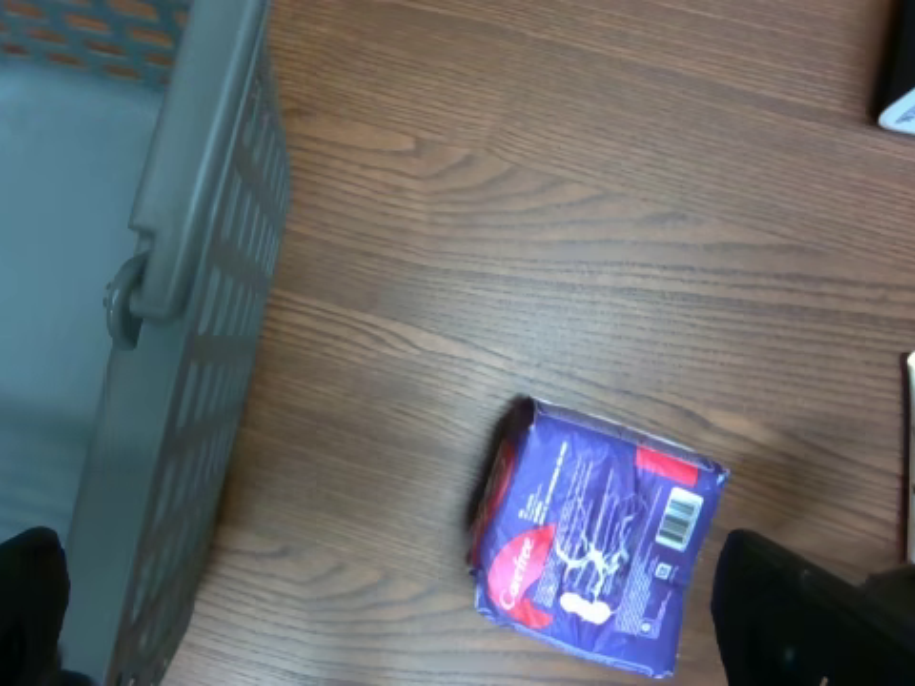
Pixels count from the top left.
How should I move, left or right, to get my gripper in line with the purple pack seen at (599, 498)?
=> right
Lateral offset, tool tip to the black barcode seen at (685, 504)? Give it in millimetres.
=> right: 173 millimetres
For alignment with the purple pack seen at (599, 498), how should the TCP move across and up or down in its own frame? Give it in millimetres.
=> right: 124 millimetres and down: 159 millimetres
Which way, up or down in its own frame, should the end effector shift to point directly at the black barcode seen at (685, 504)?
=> down
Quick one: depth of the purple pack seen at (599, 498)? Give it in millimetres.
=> 349 millimetres
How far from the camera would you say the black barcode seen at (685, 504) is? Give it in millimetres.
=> 349 millimetres
